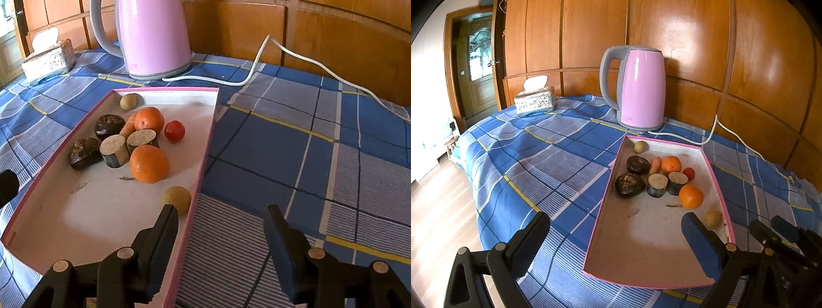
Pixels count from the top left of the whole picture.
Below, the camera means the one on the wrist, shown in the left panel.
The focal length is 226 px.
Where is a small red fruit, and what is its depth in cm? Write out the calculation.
Position in the image: (175, 130)
Edge pixels: (166, 123), (182, 139)
Span in the image = √((182 - 166)² + (139 - 123)²) = 23 px
Actual span ≈ 2.7 cm
Distance = focal length · actual span / span in the image = 226 · 2.7 / 23 = 26.5 cm
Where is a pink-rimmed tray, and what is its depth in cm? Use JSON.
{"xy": [205, 150], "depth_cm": 22.0}
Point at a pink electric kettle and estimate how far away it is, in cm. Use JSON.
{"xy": [148, 22], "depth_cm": 35.3}
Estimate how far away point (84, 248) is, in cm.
16.5
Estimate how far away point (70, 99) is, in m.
0.403
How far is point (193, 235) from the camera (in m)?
0.186
